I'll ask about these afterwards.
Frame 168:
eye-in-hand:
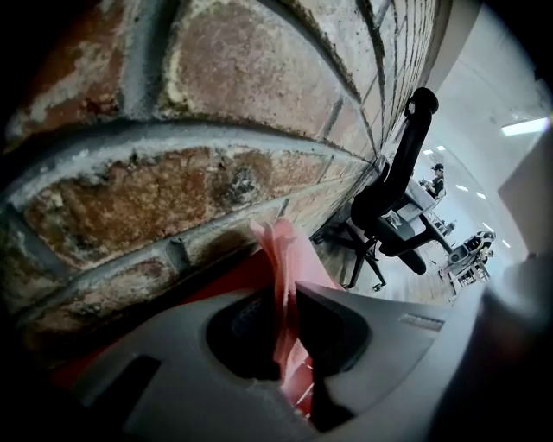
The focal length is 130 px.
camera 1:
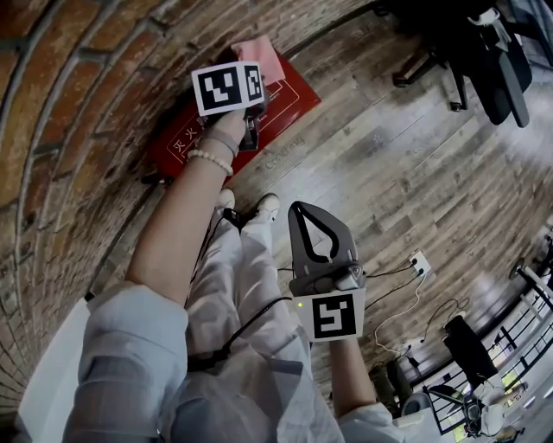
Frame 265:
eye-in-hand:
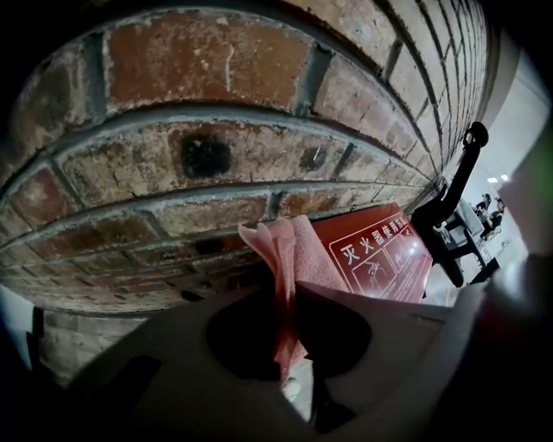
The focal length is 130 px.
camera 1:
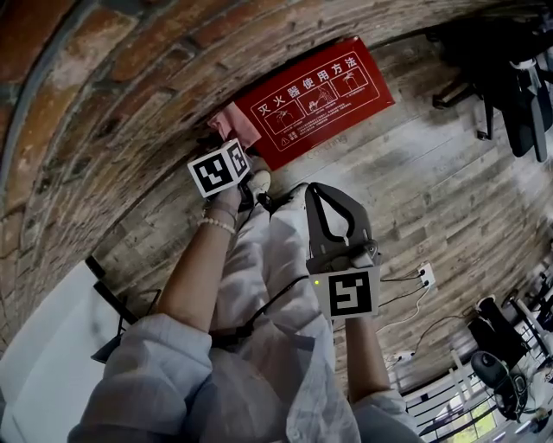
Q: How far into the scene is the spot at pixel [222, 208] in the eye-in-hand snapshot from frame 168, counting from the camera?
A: 8.1 cm
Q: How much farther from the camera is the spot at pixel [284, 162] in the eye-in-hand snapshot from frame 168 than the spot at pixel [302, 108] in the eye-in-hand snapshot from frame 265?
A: 2.4 cm
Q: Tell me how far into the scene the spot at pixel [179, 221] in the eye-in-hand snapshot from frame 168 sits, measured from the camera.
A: 6.1 cm
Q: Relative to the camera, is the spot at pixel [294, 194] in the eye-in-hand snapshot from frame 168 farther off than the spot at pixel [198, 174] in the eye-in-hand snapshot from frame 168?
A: yes
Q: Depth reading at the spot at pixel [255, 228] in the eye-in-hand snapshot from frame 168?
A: 10.8 cm
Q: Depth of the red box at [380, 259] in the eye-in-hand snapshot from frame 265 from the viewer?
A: 15.2 cm
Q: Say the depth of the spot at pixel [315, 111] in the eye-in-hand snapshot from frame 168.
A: 7.6 cm
